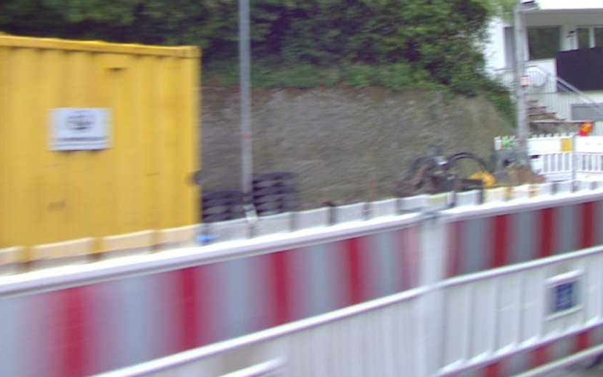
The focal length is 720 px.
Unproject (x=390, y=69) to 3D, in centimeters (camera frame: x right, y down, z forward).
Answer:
(168, -218, 1363)

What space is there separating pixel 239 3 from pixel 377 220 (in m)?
3.94

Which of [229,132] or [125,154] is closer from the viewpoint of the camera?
[125,154]

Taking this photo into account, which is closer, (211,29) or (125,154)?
(125,154)

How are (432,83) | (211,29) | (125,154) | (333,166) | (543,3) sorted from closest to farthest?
(125,154) < (211,29) < (333,166) < (432,83) < (543,3)

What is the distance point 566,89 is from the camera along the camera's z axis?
2110 cm

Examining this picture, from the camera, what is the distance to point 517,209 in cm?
1277

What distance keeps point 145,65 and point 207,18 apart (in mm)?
3674

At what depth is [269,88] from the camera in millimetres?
11978

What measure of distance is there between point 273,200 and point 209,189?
107 cm

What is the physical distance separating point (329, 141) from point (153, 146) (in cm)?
543

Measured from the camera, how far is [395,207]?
1300cm

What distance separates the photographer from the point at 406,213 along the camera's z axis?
1243 centimetres

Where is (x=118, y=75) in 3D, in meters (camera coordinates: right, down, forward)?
(-1.91, -1.13, 7.28)

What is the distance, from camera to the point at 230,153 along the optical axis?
1137 cm

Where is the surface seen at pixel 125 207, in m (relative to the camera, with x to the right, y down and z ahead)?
(-1.85, 0.20, 7.44)

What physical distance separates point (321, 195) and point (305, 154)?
73 centimetres

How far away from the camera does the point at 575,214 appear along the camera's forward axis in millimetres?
11237

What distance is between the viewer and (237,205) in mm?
10664

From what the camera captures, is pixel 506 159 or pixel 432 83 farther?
pixel 432 83

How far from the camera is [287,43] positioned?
12.7m

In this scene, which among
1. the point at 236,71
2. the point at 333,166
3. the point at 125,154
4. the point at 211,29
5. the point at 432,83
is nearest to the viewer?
the point at 125,154

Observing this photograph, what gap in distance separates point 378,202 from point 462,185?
195cm
